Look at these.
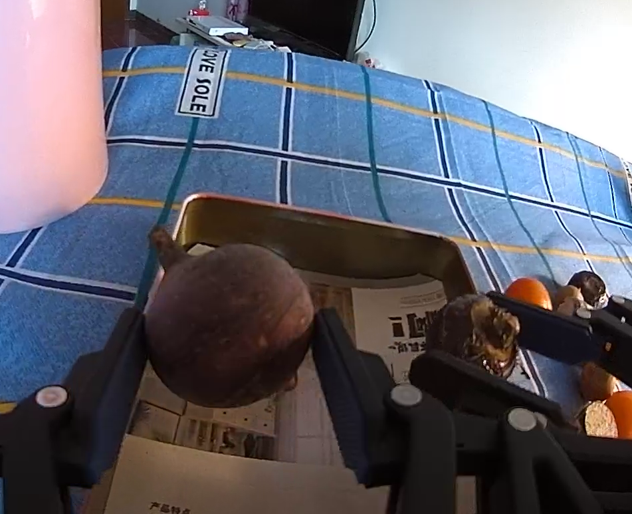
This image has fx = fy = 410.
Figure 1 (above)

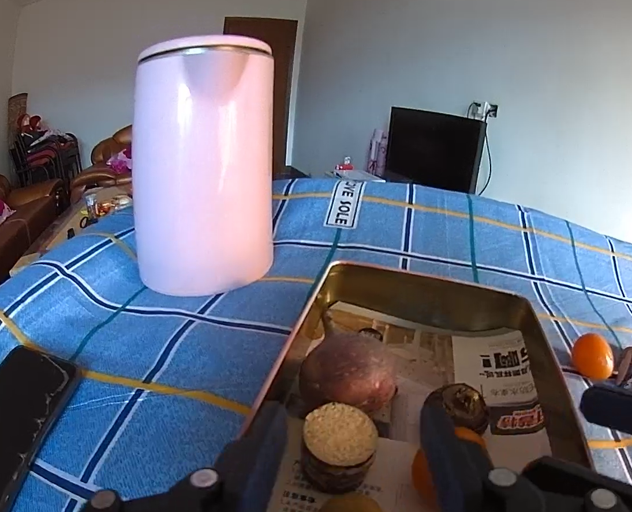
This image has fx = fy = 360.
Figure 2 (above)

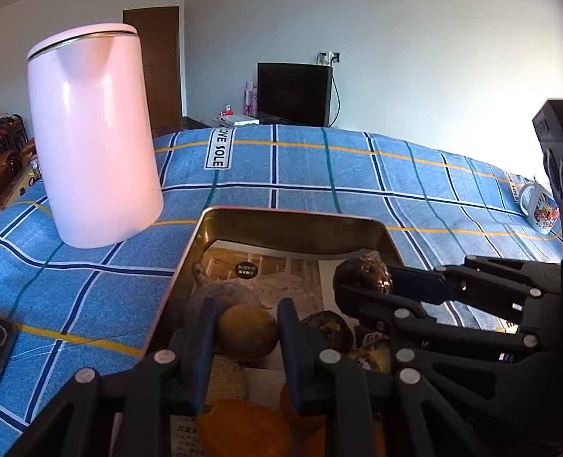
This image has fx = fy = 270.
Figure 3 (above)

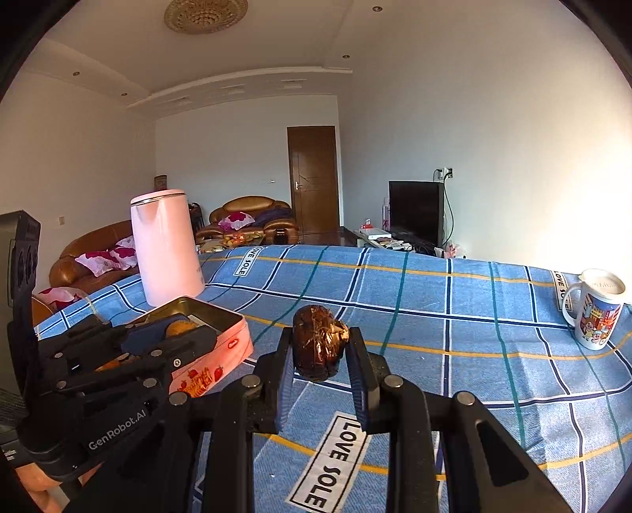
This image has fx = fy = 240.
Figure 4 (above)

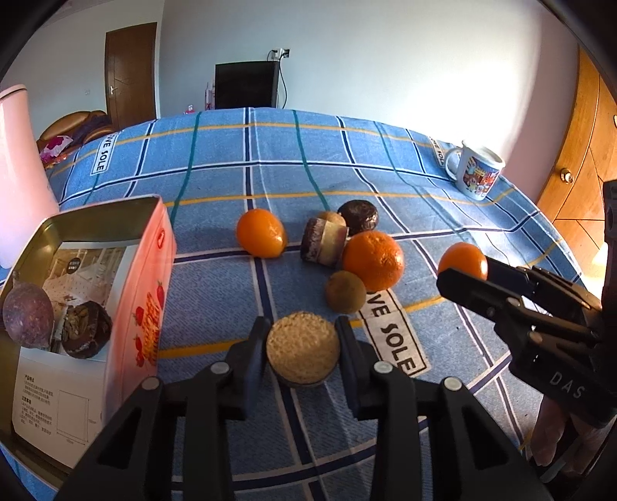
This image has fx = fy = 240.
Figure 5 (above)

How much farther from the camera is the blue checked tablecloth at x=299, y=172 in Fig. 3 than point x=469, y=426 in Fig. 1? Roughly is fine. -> 280 mm.
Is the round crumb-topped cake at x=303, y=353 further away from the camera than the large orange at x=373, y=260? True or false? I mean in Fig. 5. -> False.
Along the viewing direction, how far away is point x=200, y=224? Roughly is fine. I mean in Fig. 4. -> Approximately 3855 mm.
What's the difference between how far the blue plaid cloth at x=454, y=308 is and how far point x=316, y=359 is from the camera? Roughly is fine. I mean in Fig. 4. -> Approximately 217 mm.
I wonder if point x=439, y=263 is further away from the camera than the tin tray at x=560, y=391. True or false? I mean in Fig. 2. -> True.
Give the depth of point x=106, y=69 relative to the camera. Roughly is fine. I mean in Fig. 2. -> Approximately 3064 mm.
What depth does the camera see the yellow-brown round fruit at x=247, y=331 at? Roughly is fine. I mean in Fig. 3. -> Approximately 99 mm.
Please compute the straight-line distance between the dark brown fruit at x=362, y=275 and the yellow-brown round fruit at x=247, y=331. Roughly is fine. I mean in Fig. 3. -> Approximately 71 mm.
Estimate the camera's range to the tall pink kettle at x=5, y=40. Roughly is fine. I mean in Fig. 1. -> Approximately 133 mm.
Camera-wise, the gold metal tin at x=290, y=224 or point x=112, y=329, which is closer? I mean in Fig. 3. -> Point x=112, y=329.
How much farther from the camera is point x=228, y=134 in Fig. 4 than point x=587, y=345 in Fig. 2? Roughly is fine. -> 3460 mm.
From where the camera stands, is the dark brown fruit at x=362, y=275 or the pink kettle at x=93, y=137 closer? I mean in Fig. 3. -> The dark brown fruit.
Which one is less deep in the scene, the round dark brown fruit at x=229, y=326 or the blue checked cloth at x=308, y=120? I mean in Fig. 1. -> The round dark brown fruit.
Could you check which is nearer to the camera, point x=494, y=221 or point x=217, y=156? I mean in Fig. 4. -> Point x=494, y=221.
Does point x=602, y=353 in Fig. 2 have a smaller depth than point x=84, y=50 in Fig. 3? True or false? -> False.
